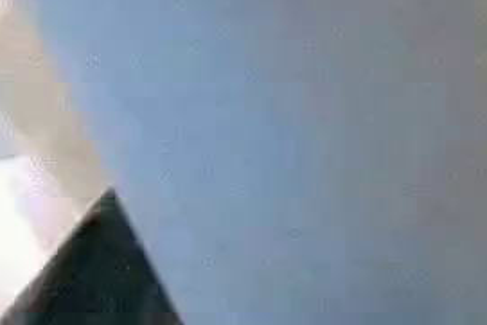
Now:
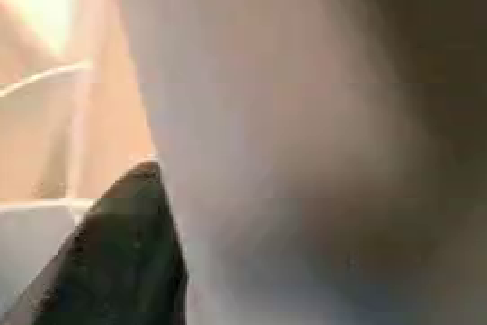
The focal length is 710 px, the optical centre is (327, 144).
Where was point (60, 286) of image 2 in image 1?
on the gripper
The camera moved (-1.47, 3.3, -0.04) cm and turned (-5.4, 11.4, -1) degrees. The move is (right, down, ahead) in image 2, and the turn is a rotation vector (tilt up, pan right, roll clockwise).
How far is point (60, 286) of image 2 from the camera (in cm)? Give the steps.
In image 1: it moves with the camera, so can't triangulate
Depth ≈ 7.4 cm
